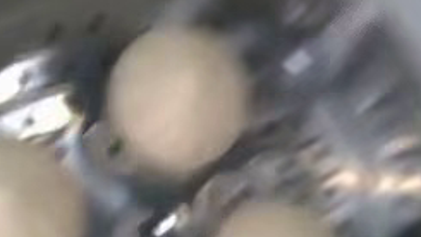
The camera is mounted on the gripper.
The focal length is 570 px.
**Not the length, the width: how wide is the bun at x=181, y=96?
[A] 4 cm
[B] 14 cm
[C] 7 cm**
[C] 7 cm

